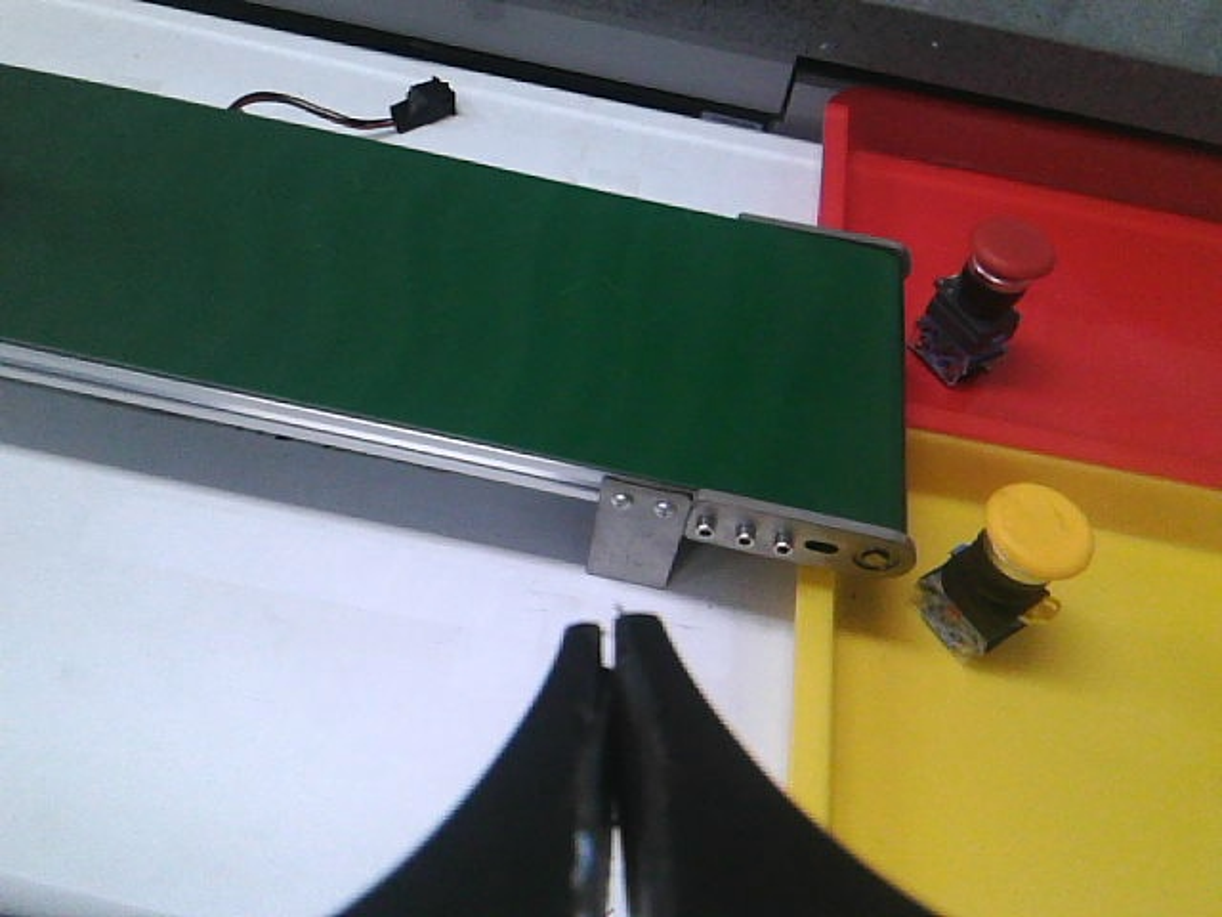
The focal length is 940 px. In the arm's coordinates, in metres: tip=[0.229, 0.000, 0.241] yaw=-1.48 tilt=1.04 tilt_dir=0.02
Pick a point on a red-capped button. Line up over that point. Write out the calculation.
Red-capped button: at (1012, 249)
Where the gripper would land: below the image
Gap right in the image: about 0.192 m
Gap up in the image: about 0.274 m
Image right, in the arm's axes = (cos(yaw), sin(yaw)) = (cos(-1.48), sin(-1.48)) = (0.091, -0.996)
Image up, in the arm's axes = (-sin(yaw), cos(yaw)) = (0.996, 0.091)
Move = gap right * image right + gap up * image up = 0.192 * (0.091, -0.996) + 0.274 * (0.996, 0.091) = (0.290, -0.166) m
New position = tip + move = (0.229, 0.000) + (0.290, -0.166) = (0.519, -0.166) m
Length of the move = sqrt(0.290^2 + (-0.166)^2) = 0.334 m
Lined up before the move (within 0.02 m)? 0.334 >= 0.02, so no
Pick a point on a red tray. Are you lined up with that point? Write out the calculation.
Red tray: at (1110, 377)
Where the gripper would land: below the image
Gap right in the image: about 0.276 m
Gap up in the image: about 0.273 m
Image right, in the arm's axes = (cos(yaw), sin(yaw)) = (cos(-1.48), sin(-1.48)) = (0.091, -0.996)
Image up, in the arm's axes = (-sin(yaw), cos(yaw)) = (0.996, 0.091)
Move = gap right * image right + gap up * image up = 0.276 * (0.091, -0.996) + 0.273 * (0.996, 0.091) = (0.297, -0.250) m
New position = tip + move = (0.229, 0.000) + (0.297, -0.250) = (0.526, -0.250) m
Length of the move = sqrt(0.297^2 + (-0.250)^2) = 0.388 m
Lined up (within 0.02 m)? 0.388 >= 0.02, so no
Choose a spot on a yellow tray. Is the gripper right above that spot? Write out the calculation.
Yellow tray: at (1037, 778)
Where the gripper would land: below the image
Gap right in the image: about 0.180 m
Gap up in the image: about 0.072 m
Image right, in the arm's axes = (cos(yaw), sin(yaw)) = (cos(-1.48), sin(-1.48)) = (0.091, -0.996)
Image up, in the arm's axes = (-sin(yaw), cos(yaw)) = (0.996, 0.091)
Move = gap right * image right + gap up * image up = 0.180 * (0.091, -0.996) + 0.072 * (0.996, 0.091) = (0.088, -0.173) m
New position = tip + move = (0.229, 0.000) + (0.088, -0.173) = (0.317, -0.173) m
Length of the move = sqrt(0.088^2 + (-0.173)^2) = 0.194 m
Lined up (within 0.02 m)? 0.194 >= 0.02, so no
